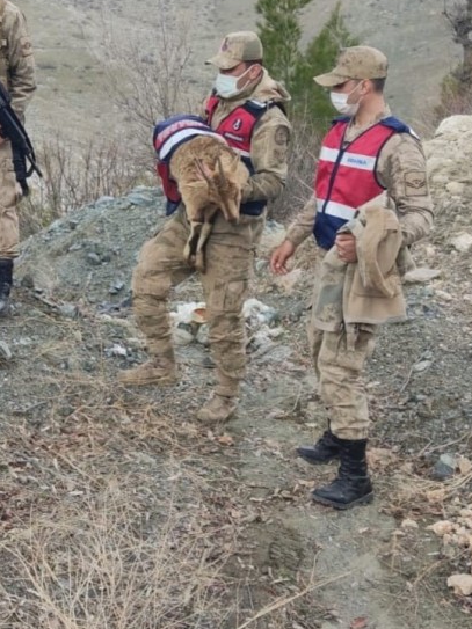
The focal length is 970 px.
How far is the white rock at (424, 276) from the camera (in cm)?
661.7
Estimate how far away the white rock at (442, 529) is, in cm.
401.2
